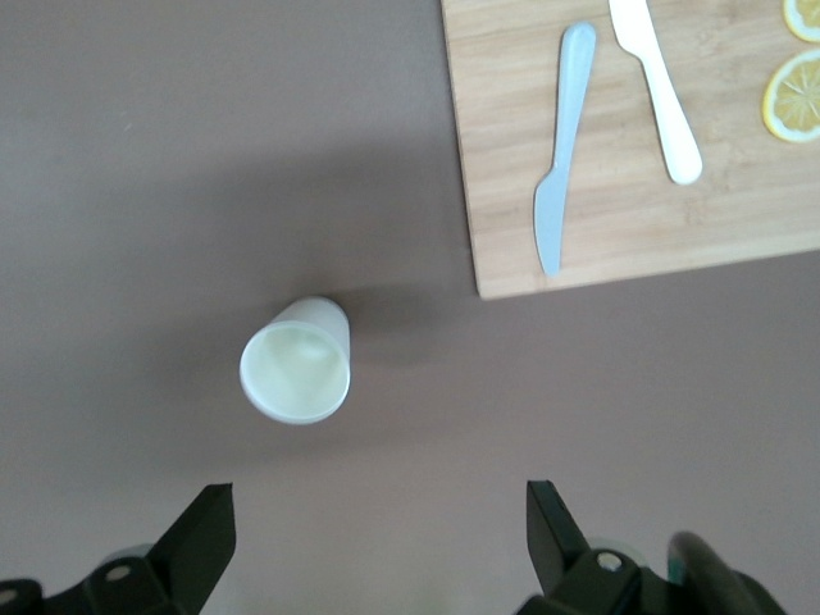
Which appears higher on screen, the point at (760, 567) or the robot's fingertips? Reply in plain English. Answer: In the image, the robot's fingertips appear higher than the point at (760, 567).
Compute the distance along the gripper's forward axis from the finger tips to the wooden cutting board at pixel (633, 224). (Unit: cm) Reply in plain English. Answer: 22.6 cm or so.
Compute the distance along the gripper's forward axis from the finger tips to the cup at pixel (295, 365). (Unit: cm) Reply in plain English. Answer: 23.8 cm or so.
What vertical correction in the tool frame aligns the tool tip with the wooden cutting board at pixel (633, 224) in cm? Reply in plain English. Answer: Approximately 9.9 cm up.
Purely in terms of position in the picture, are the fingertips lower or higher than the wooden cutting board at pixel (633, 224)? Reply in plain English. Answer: The fingertips are lower in the picture.
